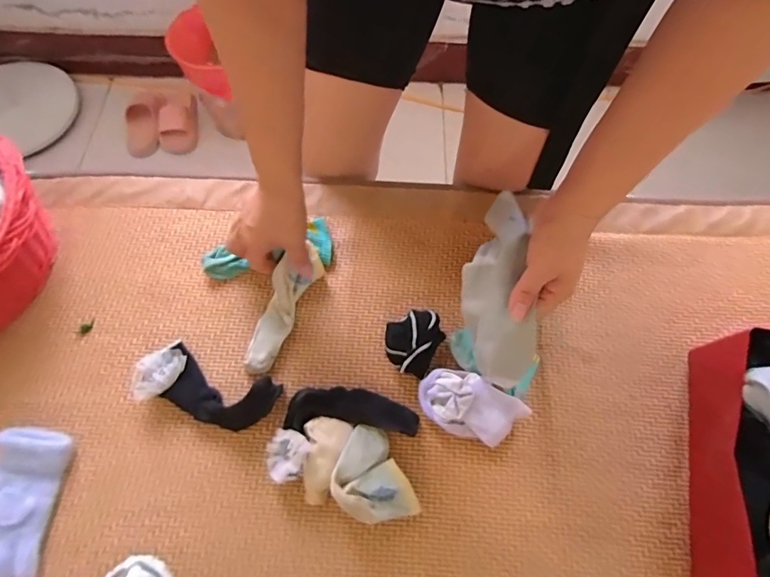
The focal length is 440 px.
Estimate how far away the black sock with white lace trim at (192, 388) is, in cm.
49.5
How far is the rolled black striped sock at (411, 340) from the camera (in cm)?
51.5
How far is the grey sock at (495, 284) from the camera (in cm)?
44.6
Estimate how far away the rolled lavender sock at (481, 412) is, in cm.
48.7
